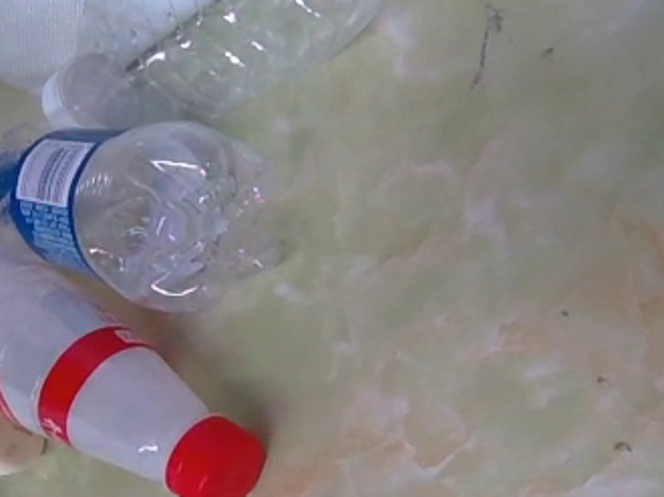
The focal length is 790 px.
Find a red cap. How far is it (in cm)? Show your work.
Position in the image: (220, 457)
Opposite edges: (177, 443), (254, 486)
Size in the image = √((254 − 177)² + (486 − 443)²) = 88 px
Physical size ≈ 3.1 cm
Distance from the camera = focal length × physical size / size in the image = 790 × 3.1 / 88 = 27.8 cm
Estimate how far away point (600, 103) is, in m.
0.230
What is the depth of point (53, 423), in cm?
27.5
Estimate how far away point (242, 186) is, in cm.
26.6
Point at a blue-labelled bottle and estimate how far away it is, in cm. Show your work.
Position in the image: (147, 208)
Opposite edges: (121, 130), (126, 297)
Size in the image = √((126 − 121)² + (297 − 130)²) = 167 px
Physical size ≈ 5.6 cm
Distance from the camera = focal length × physical size / size in the image = 790 × 5.6 / 167 = 26.5 cm
